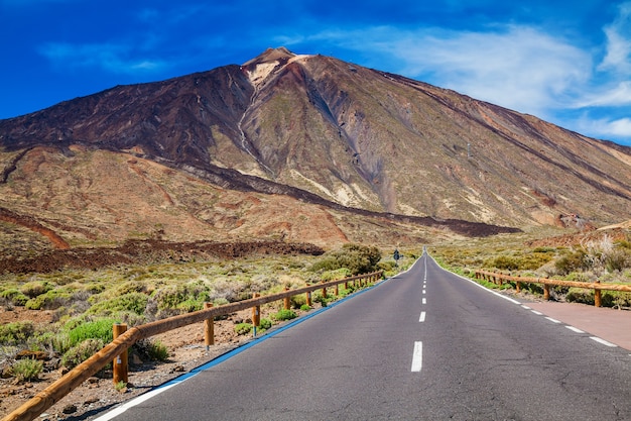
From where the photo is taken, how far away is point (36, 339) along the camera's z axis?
35.1ft

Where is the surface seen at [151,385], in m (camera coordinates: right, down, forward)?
(-2.34, 2.49, 7.10)

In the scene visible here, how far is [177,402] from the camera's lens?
19.9 ft

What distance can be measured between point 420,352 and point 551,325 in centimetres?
466

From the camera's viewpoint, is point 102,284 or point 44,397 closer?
point 44,397

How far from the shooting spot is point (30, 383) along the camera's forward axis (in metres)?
7.90

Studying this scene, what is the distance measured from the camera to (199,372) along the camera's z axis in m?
7.85

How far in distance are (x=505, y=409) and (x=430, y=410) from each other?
0.79m

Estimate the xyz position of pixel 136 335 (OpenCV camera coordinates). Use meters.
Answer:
(-2.63, 1.84, 7.29)

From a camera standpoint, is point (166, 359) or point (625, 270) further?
point (625, 270)

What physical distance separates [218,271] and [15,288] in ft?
65.9

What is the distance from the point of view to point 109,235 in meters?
74.9

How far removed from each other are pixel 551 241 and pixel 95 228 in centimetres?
6673

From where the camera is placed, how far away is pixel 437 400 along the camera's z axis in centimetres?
572

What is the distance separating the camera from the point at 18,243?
58594 millimetres

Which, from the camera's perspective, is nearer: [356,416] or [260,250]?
[356,416]

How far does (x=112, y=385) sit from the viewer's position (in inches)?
293

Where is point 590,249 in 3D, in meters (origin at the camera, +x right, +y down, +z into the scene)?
(13.64, 1.95, 24.66)

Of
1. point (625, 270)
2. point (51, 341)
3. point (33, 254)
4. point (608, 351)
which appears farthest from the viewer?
point (33, 254)

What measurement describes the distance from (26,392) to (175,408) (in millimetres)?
3096

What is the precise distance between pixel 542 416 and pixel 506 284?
72.5 feet

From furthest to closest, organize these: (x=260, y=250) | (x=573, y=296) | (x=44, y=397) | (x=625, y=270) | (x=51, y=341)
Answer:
(x=260, y=250), (x=625, y=270), (x=573, y=296), (x=51, y=341), (x=44, y=397)

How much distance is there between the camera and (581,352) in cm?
824
